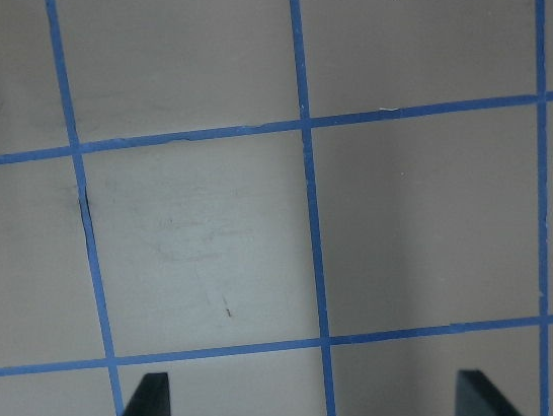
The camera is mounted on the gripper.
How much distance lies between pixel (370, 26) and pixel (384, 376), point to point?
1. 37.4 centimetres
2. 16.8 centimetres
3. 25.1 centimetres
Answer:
1. 37.4 centimetres
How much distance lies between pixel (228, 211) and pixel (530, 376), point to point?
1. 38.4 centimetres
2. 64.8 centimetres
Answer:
1. 38.4 centimetres
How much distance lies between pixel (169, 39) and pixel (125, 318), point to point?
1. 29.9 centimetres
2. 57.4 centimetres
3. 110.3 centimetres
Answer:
1. 29.9 centimetres
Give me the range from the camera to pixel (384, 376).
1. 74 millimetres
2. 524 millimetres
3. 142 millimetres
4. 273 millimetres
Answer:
2. 524 millimetres
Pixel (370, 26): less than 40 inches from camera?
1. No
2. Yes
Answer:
2. Yes
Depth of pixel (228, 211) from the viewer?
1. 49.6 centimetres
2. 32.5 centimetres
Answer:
1. 49.6 centimetres
